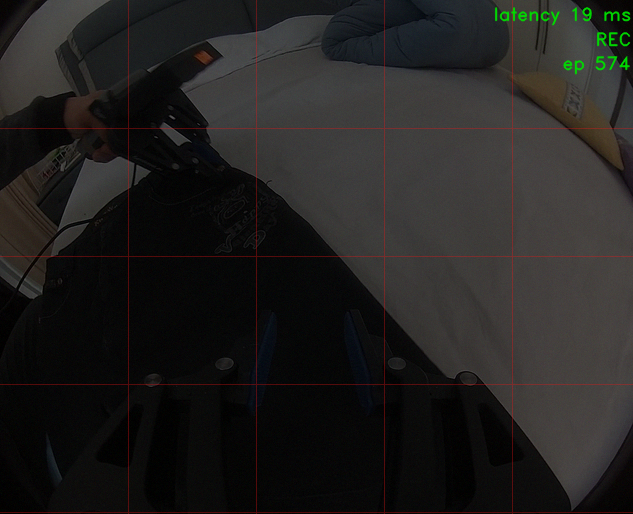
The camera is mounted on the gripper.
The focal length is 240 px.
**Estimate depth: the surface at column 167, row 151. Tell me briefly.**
It's 0.204 m away.

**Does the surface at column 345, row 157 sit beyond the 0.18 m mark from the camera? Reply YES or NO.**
YES

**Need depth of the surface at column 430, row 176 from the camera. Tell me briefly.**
I'd say 0.246 m.

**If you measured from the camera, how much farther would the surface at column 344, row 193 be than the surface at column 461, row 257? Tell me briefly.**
The surface at column 344, row 193 is farther by 0.060 m.

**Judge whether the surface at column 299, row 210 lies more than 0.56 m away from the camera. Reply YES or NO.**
NO

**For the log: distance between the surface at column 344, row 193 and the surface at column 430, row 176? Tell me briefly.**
Around 0.105 m.

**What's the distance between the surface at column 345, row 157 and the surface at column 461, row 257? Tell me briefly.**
Close to 0.182 m.

